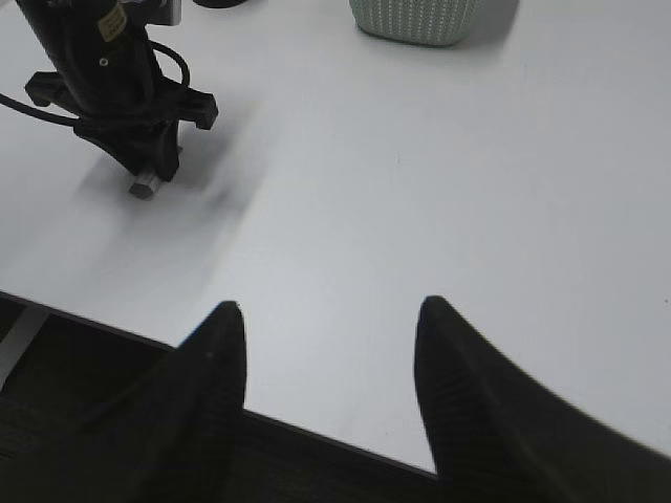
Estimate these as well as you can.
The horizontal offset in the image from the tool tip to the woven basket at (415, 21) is nine centimetres to the right.
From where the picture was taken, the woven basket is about fifty centimetres away.
